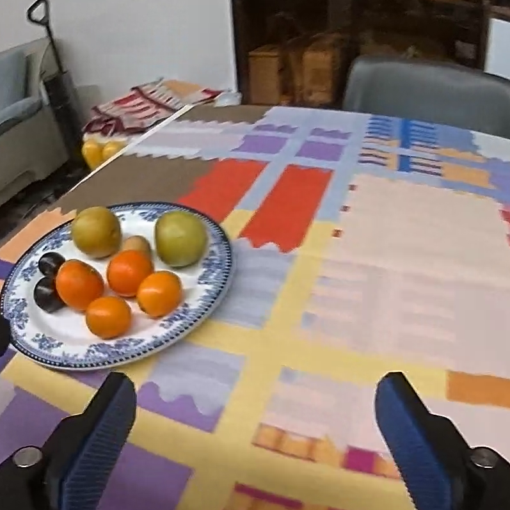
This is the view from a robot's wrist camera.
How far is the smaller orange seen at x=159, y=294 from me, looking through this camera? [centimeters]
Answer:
The depth is 28.6 centimeters.
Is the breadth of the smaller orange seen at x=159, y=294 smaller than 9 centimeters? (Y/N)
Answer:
Y.
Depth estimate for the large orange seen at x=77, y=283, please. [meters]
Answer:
The camera is 0.286 meters from the large orange seen at x=77, y=283.
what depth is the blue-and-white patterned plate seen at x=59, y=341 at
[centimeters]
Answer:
It's 27.2 centimeters away.
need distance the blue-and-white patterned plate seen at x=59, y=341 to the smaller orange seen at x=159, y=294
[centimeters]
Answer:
About 8.8 centimeters.
